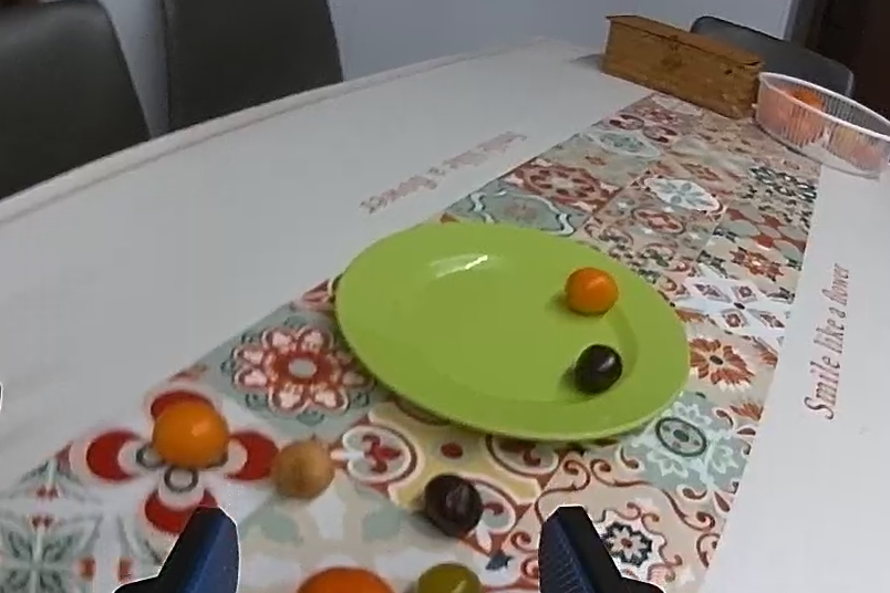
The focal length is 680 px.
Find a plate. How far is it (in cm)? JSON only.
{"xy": [455, 316], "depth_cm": 43.0}
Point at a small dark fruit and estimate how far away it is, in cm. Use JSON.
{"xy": [597, 371], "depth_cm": 36.9}
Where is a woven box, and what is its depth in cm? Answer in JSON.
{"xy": [707, 72], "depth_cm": 94.0}
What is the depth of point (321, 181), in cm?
59.0
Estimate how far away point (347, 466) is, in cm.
33.0
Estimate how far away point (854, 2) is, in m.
1.701
